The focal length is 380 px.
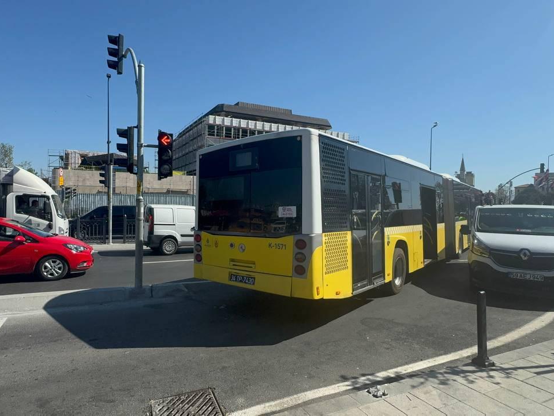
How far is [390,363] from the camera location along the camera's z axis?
15.4 ft

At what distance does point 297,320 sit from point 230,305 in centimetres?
145

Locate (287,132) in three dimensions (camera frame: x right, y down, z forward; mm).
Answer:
(149, -1133, 5633)

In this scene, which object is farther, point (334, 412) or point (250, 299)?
point (250, 299)

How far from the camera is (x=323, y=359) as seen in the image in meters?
4.77

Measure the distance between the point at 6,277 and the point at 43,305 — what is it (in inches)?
150

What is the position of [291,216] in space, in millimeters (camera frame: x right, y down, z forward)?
(200, 134, 5638)

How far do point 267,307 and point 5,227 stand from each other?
21.5 feet

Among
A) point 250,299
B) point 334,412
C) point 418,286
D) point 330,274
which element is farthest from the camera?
point 418,286

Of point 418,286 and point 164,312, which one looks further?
point 418,286

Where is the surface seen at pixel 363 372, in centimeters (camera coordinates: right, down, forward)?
(99, 189, 440)

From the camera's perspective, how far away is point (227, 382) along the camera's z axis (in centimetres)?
402

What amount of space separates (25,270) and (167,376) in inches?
261

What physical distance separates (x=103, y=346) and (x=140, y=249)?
276 cm

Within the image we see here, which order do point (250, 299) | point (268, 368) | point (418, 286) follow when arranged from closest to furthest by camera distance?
point (268, 368) → point (250, 299) → point (418, 286)

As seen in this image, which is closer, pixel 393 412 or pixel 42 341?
pixel 393 412

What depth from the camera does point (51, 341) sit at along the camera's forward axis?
499cm

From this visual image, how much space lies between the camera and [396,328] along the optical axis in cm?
607

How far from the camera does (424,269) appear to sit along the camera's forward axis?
1225cm

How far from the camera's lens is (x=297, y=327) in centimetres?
596

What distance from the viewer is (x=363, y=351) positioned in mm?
5088

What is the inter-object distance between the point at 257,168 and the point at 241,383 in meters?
3.30

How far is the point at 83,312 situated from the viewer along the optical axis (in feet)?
20.8
